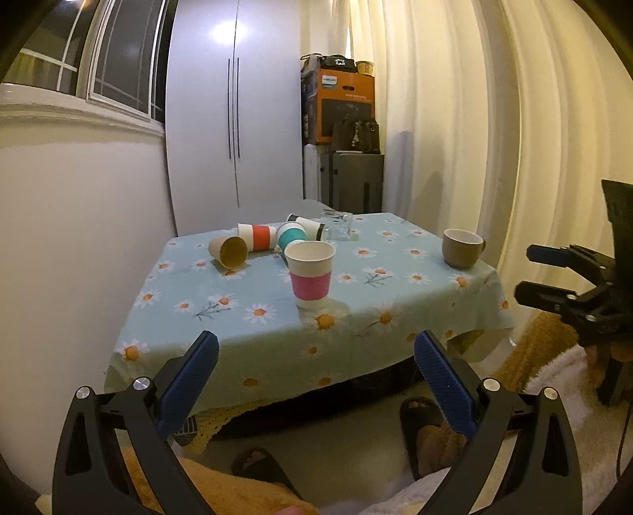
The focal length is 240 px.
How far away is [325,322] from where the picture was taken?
35.7 centimetres

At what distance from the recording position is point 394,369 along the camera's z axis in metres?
0.648

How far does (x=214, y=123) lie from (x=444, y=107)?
57.56 inches

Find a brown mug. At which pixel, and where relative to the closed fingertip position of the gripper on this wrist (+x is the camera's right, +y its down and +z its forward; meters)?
[461, 248], offset (0.312, -0.071, 0.333)

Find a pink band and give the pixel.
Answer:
(310, 287)

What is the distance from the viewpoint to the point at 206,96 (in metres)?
1.282

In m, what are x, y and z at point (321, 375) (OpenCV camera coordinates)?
(0.007, 0.190, 0.392)

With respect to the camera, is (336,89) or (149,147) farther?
(336,89)

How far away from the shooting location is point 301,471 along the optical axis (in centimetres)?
43.9

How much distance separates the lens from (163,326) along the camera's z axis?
0.327m

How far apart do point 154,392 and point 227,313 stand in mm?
320

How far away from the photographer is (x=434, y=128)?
3.362 ft

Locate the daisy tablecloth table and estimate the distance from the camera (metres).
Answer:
(396,317), 0.395 metres

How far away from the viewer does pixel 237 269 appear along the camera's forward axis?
1.645 ft

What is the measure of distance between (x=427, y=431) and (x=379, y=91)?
1782mm

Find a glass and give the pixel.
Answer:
(339,228)

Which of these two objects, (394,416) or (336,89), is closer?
(394,416)

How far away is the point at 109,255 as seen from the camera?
677 millimetres

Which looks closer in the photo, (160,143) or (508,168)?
(508,168)

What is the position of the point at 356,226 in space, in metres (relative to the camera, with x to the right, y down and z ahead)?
(0.122, -0.121, 0.749)

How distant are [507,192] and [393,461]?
1000mm
